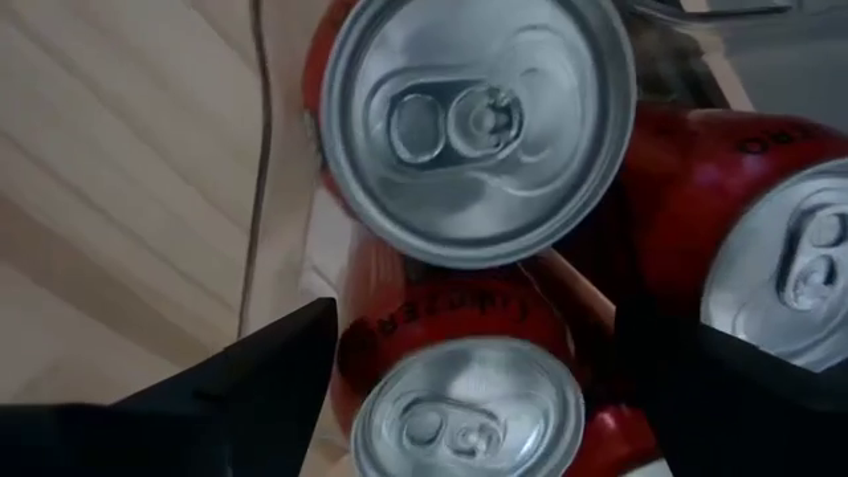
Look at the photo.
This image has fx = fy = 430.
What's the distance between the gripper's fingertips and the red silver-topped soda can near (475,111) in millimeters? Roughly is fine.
54 millimetres

